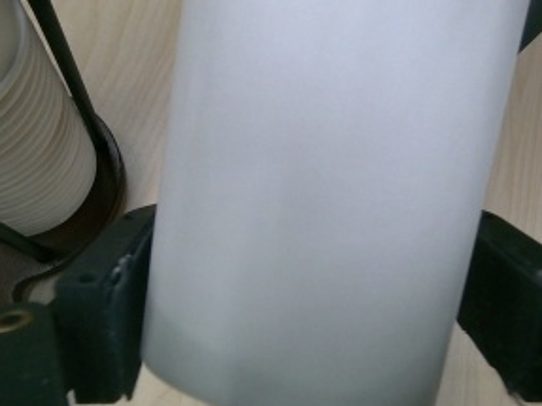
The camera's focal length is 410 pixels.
farther one between the point at <182, 399> and the point at <180, 174> = The point at <182, 399>
the point at <240, 372> camera distance = 63 millimetres
measured distance the point at <155, 104> to the point at <397, 359> = 221 millimetres
nearer item, the point at <539, 12> vs the point at <155, 104> = The point at <539, 12>
the point at <287, 153> depth from viewpoint = 58 millimetres
